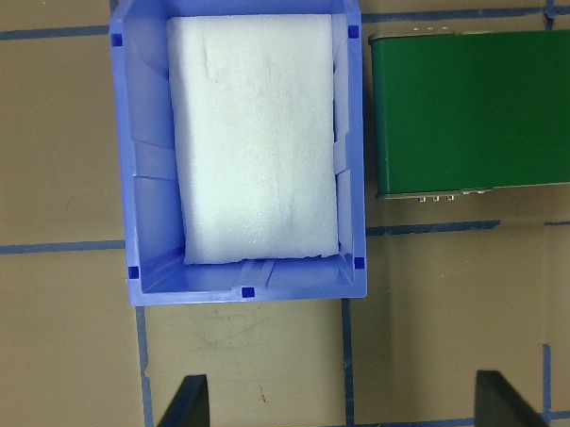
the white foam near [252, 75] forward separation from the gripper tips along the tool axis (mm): 322
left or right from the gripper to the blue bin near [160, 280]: left
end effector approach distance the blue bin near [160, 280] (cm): 24.5
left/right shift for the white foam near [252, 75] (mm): left by 70
